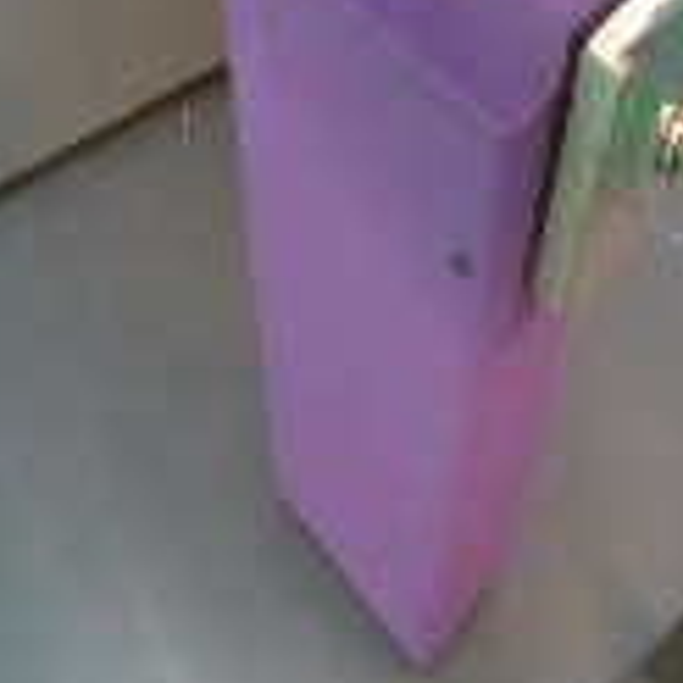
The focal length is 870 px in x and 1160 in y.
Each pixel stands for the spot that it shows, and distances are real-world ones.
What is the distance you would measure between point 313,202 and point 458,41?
0.047m

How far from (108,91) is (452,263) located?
20.0cm

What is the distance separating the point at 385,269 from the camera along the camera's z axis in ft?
0.497

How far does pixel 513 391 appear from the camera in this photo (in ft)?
0.560

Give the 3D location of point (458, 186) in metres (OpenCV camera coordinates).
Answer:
(0.017, -0.017, 0.125)

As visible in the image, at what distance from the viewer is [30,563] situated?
245 millimetres

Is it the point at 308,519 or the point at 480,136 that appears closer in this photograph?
the point at 480,136

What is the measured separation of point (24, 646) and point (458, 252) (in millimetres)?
161

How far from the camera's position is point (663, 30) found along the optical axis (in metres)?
0.104

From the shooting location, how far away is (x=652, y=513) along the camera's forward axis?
0.254 m

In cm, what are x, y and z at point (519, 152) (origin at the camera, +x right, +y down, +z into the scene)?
(2.4, -1.9, 11.7)

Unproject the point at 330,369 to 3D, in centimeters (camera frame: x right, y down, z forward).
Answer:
(-0.2, 0.4, 19.1)

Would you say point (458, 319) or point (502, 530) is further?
point (502, 530)

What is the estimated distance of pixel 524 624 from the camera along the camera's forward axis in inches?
9.46

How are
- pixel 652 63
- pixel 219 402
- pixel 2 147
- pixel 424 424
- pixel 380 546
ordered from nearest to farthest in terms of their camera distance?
pixel 652 63 < pixel 424 424 < pixel 380 546 < pixel 219 402 < pixel 2 147

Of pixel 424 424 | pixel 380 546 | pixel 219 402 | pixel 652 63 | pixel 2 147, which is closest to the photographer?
pixel 652 63

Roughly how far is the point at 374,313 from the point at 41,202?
0.175 meters

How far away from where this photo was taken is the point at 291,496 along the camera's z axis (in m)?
0.240

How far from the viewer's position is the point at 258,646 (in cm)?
23.7

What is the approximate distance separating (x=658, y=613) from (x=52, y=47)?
0.232 metres

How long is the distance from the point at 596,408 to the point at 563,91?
164mm

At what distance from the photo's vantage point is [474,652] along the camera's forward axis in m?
0.237

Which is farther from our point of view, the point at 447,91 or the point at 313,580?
the point at 313,580
